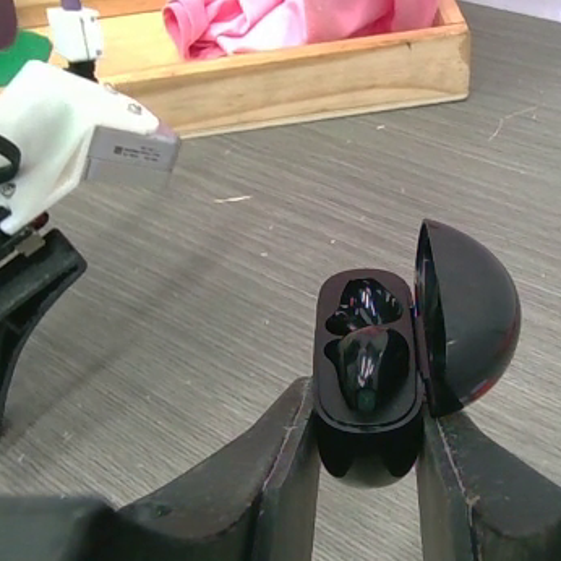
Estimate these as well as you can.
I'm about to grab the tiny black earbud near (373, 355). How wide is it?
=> 1.4 cm.
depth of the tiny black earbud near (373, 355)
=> 11.5 cm.
